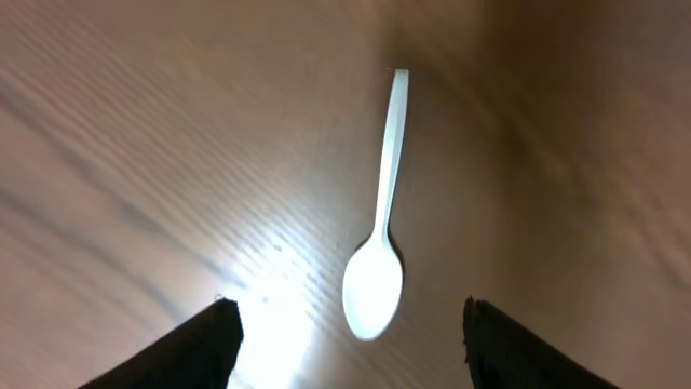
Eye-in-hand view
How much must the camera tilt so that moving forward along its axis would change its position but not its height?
80°.
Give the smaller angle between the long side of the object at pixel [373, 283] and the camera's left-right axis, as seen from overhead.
83°.
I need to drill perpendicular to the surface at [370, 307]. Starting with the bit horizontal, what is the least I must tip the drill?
82°.
